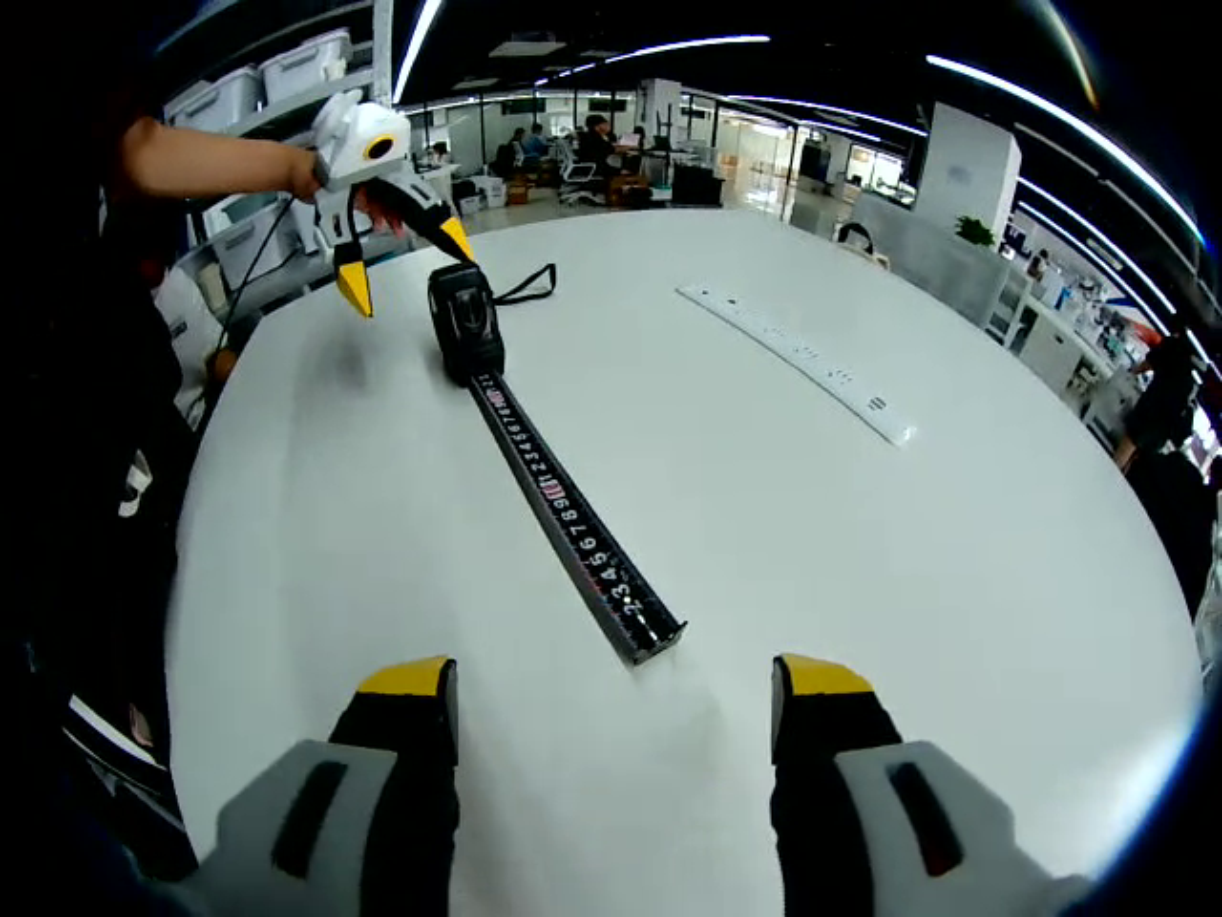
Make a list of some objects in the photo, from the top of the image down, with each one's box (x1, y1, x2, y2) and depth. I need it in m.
office chair: [556, 138, 603, 204]; 3.657 m
black tape measure: [430, 264, 685, 665]; 0.169 m
white ruler: [678, 285, 916, 447]; 0.294 m

